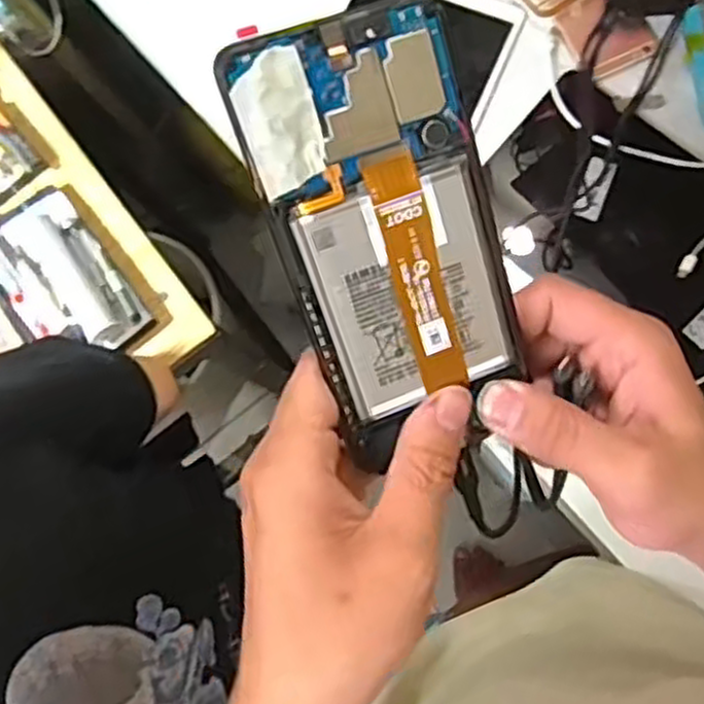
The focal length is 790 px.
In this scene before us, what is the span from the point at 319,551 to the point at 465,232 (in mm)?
117

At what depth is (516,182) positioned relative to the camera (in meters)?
0.683

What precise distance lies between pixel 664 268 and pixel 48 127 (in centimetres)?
64.7

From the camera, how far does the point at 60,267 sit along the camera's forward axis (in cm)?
82.1

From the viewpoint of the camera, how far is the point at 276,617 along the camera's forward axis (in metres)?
0.272

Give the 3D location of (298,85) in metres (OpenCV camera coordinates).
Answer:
(-0.015, -0.081, 0.237)

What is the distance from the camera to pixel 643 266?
646mm

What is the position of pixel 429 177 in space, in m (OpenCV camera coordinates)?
(0.027, -0.059, 0.258)

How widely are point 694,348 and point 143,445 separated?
1.571 feet

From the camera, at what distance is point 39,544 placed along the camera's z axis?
2.087 ft

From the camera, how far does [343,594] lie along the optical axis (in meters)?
0.269

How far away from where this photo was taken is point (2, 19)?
2.849ft

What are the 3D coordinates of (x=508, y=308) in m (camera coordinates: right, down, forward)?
(0.060, -0.017, 0.286)

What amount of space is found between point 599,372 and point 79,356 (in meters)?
0.521

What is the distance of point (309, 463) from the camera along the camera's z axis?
27.5 cm

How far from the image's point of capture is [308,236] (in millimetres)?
258
